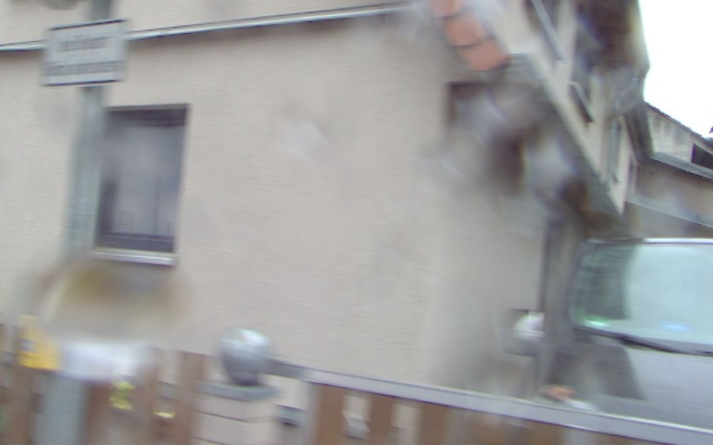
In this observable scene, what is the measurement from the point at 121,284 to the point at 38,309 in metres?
0.75

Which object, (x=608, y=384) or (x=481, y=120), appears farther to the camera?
(x=481, y=120)

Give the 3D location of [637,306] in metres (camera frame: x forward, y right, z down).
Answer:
(2.51, 0.89, 0.27)

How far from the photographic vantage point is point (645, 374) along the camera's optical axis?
242cm

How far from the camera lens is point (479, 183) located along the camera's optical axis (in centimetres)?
478

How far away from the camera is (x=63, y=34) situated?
2589mm

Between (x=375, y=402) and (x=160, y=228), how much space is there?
19895 millimetres

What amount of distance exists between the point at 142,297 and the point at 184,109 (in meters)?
1.23

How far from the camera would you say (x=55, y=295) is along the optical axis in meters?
5.05

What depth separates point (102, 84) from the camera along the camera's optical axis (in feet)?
8.06

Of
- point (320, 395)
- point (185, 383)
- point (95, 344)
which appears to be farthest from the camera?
point (185, 383)

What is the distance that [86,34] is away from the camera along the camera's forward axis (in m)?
2.54

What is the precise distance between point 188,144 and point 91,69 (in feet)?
7.26

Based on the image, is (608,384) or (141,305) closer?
(608,384)

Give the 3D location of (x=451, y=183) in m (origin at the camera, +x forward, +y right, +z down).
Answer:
(4.23, 0.51, -0.20)

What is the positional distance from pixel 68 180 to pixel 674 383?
419 centimetres

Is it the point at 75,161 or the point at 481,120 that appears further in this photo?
the point at 75,161

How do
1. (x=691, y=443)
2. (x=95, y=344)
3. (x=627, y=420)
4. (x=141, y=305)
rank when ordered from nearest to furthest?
(x=691, y=443) → (x=627, y=420) → (x=95, y=344) → (x=141, y=305)

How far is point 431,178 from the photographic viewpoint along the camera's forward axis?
4068 mm

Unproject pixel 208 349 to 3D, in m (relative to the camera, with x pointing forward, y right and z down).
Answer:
(4.48, -0.92, 0.76)

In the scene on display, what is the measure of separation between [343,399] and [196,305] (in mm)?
1170

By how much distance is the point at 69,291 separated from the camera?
4976 millimetres

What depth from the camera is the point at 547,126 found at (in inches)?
185
